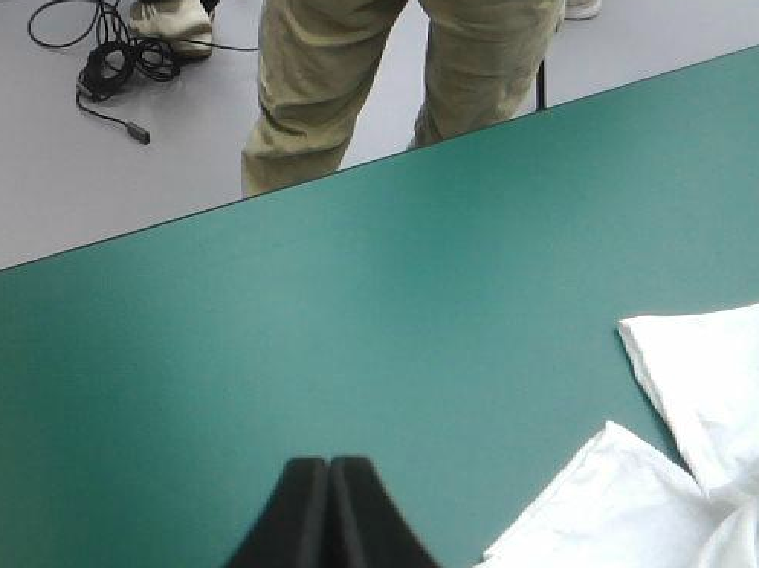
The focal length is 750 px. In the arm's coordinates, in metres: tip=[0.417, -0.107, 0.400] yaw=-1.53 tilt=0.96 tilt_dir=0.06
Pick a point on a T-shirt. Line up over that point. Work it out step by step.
T-shirt: at (669, 550)
Going straight down, the gripper lands: below the picture
Offset right in the picture ≈ 0.180 m
Offset up in the picture ≈ 0.083 m
Picture right, in the arm's axes = (cos(yaw), sin(yaw)) = (cos(-1.53), sin(-1.53)) = (0.041, -0.999)
Picture up, in the arm's axes = (-sin(yaw), cos(yaw)) = (0.999, 0.041)
Move = offset right · picture right + offset up · picture up = 0.180 · (0.041, -0.999) + 0.083 · (0.999, 0.041) = (0.090, -0.176) m
Goal = tip + move = (0.417, -0.107) + (0.090, -0.176) = (0.507, -0.283) m
Distance to move = √(0.090² + (-0.176)²) = 0.198 m
Lined up before the move (within 0.02 m)? 0.198 ≥ 0.02, so no
